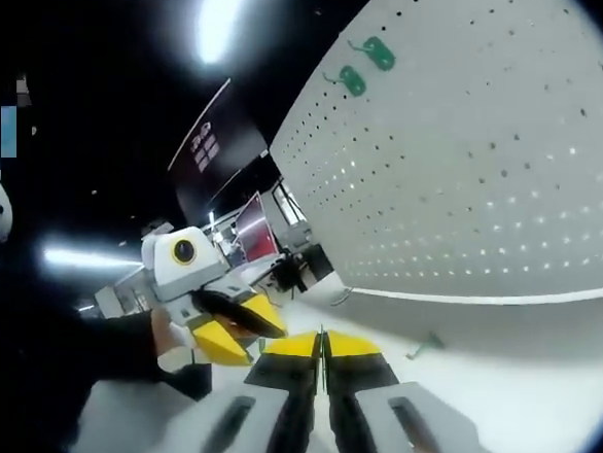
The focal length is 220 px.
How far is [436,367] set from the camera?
15.8 cm

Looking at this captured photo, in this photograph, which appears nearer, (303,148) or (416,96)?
(416,96)

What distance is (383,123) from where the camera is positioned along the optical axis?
0.693ft

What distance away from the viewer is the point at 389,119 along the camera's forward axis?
0.202 meters

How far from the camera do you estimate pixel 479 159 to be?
140mm

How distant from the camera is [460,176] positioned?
6.48 inches

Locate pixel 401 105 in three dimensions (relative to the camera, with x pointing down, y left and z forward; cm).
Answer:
(-12.5, -10.0, 18.0)

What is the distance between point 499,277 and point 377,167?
0.201 metres

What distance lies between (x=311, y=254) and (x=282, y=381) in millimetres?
2848

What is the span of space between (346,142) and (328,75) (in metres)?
0.097

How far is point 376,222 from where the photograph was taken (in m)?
0.302

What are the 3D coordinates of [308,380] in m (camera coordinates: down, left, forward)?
(0.052, -0.001, 0.061)

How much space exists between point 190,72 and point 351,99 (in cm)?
242.4

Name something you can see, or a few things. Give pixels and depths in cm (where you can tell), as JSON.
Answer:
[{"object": "white table", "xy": [511, 389]}, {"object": "loose hook", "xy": [425, 344], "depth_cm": 20.0}, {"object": "board", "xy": [366, 66], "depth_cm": 18.4}]

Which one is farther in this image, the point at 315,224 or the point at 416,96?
the point at 315,224

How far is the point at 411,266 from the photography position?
0.917ft

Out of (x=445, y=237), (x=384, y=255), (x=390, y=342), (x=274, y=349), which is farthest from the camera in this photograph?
(x=384, y=255)

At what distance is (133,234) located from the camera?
4.081 metres
